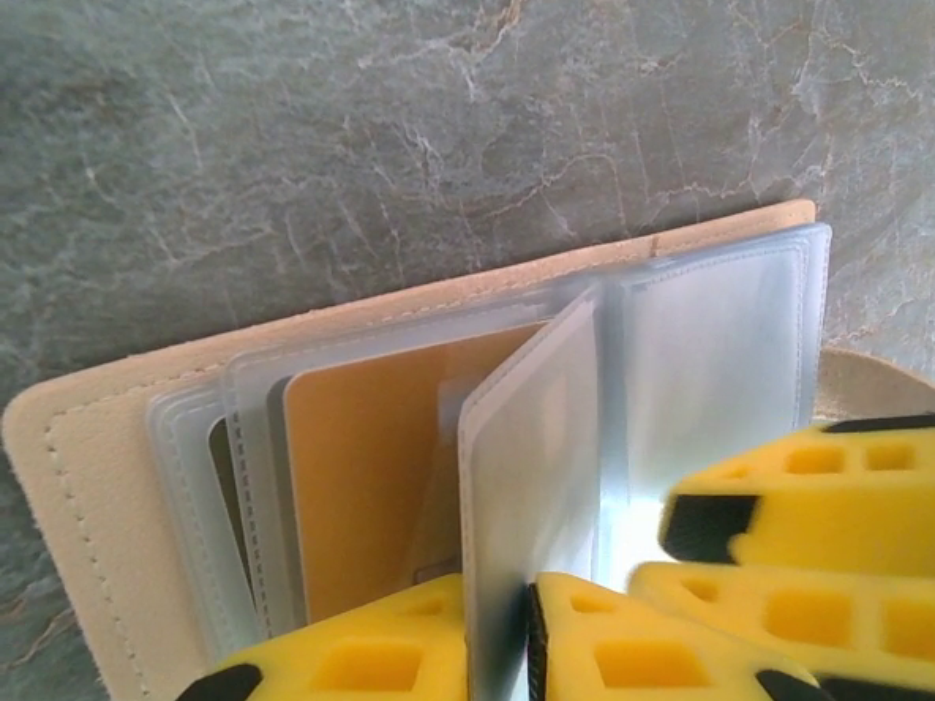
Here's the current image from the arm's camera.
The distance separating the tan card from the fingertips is 30 millimetres.
